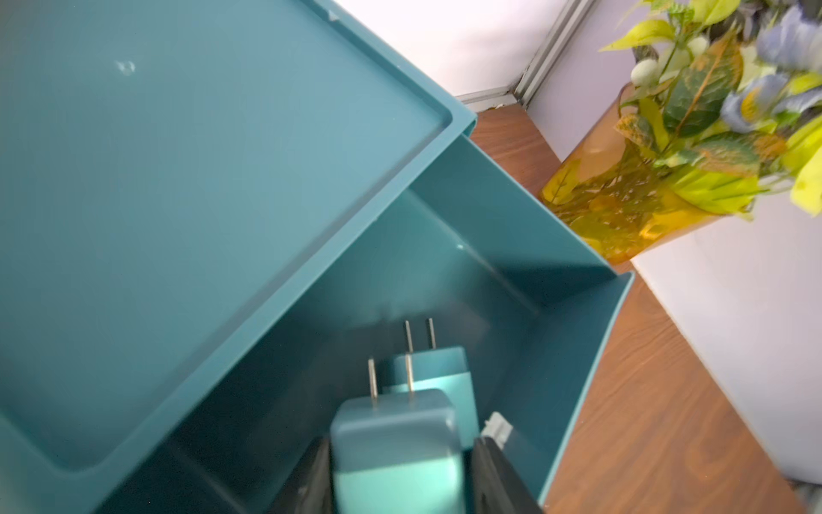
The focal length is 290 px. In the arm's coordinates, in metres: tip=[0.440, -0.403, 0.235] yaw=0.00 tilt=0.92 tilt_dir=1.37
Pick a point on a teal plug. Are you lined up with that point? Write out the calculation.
Teal plug: at (393, 427)
Spot straight below the gripper: (410, 432)
Offset right in the picture ≈ -0.009 m
Offset up in the picture ≈ 0.002 m
Picture right, in the arm's axes = (cos(yaw), sin(yaw)) = (cos(0.00), sin(0.00)) = (1.000, 0.000)
Picture up, in the arm's axes = (-sin(yaw), cos(yaw)) = (0.000, 1.000)
Move = offset right × picture right + offset up × picture up = -0.009 × (1.000, 0.000) + 0.002 × (0.000, 1.000) = (-0.009, 0.002) m
New position = tip + move = (0.440, -0.403) + (-0.009, 0.002) = (0.431, -0.401) m
Length of the move = √((-0.009)² + 0.002²) = 0.009 m
Lined up (within 0.02 m)? 0.009 < 0.02, so yes
